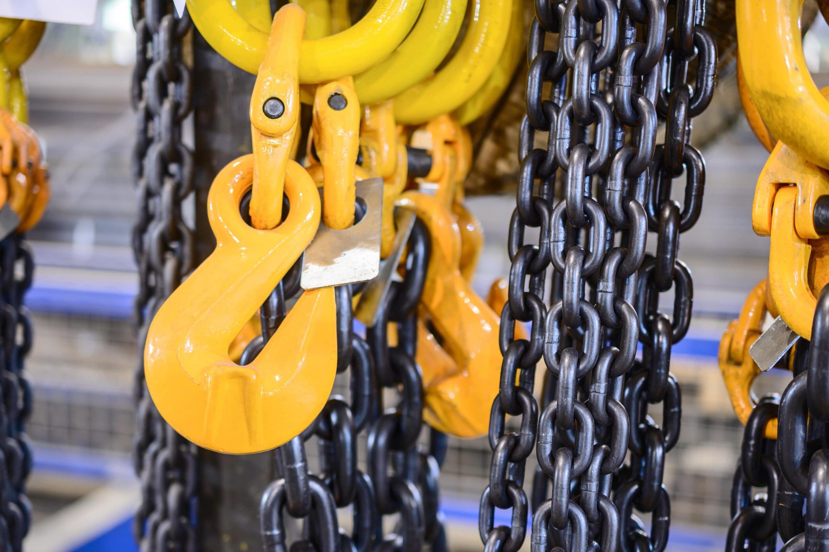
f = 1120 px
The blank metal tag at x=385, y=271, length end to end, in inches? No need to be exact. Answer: Roughly 4 inches at its longest.
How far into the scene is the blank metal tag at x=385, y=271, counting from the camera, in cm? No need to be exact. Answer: Its depth is about 86 centimeters.
